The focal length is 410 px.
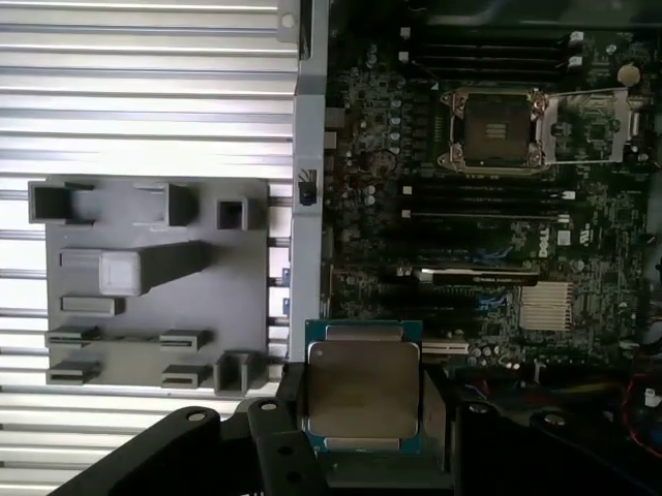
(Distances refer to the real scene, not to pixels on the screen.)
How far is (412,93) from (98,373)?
1.335 ft

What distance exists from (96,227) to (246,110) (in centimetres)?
18.7

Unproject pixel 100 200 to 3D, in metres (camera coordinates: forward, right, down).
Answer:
(0.396, -0.226, -0.051)

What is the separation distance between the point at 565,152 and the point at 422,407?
0.313m

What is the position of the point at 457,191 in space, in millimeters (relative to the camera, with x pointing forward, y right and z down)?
(369, 114, -56)

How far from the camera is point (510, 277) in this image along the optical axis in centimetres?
30.7

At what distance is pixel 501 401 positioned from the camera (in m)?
0.366

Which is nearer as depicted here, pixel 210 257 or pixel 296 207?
pixel 296 207

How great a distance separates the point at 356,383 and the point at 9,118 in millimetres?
445

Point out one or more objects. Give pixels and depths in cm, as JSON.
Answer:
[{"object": "cpu", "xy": [363, 374], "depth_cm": 15.6}]

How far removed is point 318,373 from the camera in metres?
0.157

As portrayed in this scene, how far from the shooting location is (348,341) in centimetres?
15.6

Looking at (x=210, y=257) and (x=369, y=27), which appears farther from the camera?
(x=210, y=257)

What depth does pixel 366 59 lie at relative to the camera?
0.359 m

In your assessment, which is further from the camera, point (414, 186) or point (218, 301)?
point (218, 301)

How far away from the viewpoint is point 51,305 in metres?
0.402

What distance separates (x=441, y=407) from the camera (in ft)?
0.420

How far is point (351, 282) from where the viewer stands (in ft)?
1.241
